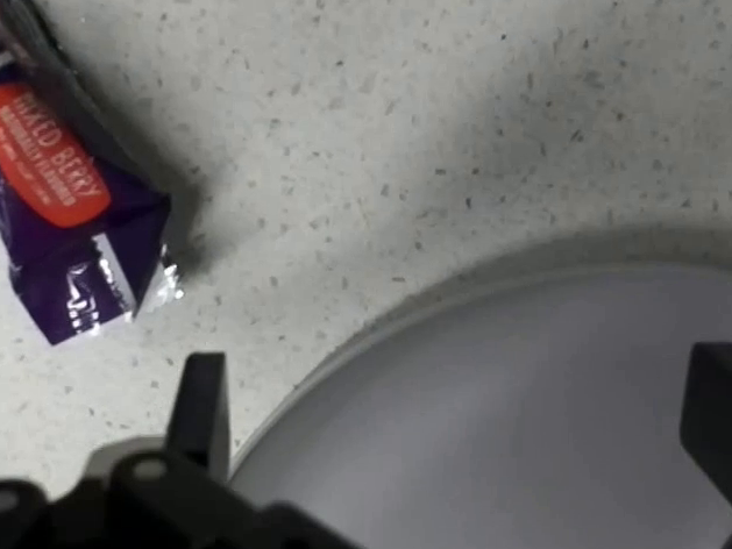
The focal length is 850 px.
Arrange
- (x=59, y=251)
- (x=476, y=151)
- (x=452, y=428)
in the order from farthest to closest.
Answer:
(x=452, y=428) → (x=476, y=151) → (x=59, y=251)

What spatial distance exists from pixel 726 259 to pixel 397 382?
101 millimetres

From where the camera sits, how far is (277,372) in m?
0.249

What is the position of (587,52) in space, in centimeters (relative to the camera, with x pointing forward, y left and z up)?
(23.0, -5.8, 5.8)

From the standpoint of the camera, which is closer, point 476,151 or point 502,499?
point 476,151

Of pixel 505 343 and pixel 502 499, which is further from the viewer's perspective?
pixel 502 499

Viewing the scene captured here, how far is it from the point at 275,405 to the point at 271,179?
0.069m

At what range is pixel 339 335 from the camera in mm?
248

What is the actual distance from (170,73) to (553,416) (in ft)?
0.491

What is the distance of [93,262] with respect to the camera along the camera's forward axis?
0.677 feet

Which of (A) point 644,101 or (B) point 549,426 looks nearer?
(A) point 644,101

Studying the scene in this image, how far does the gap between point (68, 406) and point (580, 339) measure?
151 mm

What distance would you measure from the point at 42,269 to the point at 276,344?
71 millimetres

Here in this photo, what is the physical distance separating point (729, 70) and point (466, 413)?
0.119m

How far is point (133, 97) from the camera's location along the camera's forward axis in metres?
0.219

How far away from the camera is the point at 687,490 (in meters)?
0.276

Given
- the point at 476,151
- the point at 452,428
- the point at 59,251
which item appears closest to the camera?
the point at 59,251

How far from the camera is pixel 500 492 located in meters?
0.268

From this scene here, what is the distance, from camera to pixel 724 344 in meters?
0.159

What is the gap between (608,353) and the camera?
0.836ft

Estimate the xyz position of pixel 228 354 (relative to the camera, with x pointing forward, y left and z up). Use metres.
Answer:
(0.245, 0.040, -0.023)

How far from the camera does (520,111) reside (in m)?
0.233

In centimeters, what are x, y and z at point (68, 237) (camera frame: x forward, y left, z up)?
(20.2, 7.3, 0.9)
